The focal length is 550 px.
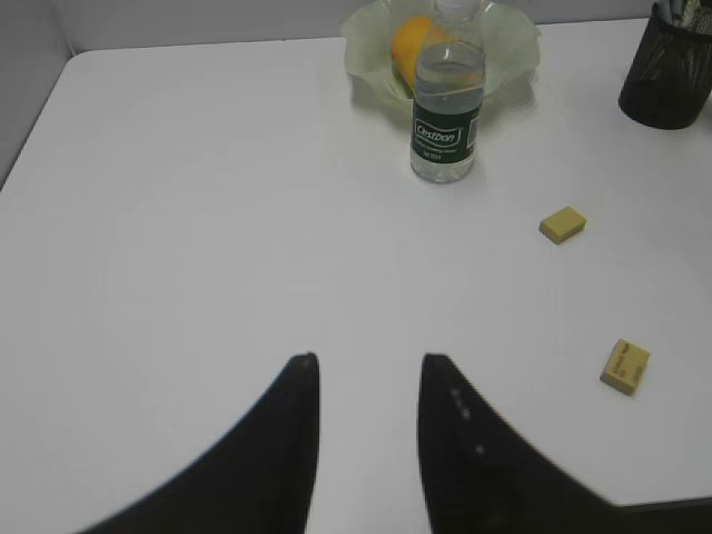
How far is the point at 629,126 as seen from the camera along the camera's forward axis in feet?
1.821

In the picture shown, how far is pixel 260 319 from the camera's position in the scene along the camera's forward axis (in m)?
0.409

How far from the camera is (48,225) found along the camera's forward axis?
18.89 inches

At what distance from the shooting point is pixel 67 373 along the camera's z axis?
0.384 meters

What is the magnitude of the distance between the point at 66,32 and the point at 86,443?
51.8 centimetres

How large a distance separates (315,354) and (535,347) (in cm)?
15.6

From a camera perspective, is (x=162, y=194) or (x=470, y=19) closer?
(x=470, y=19)

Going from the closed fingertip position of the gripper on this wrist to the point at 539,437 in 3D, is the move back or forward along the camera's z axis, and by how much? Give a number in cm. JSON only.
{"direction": "forward", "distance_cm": 22.6}

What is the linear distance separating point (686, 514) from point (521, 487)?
32.2cm

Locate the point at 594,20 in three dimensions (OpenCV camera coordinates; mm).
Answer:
(301, -285, 697)

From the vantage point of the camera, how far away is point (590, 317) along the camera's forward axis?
0.404m

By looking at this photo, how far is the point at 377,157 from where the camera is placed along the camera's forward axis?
20.96 inches

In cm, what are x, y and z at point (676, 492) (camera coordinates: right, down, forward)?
(18.8, 14.4, 32.3)

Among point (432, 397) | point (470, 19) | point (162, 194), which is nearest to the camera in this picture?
point (432, 397)

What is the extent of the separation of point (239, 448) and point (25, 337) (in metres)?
0.396

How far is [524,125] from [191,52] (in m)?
0.402

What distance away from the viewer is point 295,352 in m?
0.391

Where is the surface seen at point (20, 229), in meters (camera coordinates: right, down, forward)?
(-0.290, -0.015, 0.477)

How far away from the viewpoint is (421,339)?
39.4cm

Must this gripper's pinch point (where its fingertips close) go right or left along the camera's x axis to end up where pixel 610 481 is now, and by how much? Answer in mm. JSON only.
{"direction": "right", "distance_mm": 149}

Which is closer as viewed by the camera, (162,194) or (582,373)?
(582,373)

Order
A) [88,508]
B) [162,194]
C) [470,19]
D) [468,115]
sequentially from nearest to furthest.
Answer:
[88,508] < [470,19] < [468,115] < [162,194]

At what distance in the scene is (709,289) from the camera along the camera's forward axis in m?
0.419

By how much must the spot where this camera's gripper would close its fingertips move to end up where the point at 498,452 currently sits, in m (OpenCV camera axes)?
(0.018, -0.002, -0.041)

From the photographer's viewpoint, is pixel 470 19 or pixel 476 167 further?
pixel 476 167

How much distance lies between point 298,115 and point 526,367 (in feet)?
1.148

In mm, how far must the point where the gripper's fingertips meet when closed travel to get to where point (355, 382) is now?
261
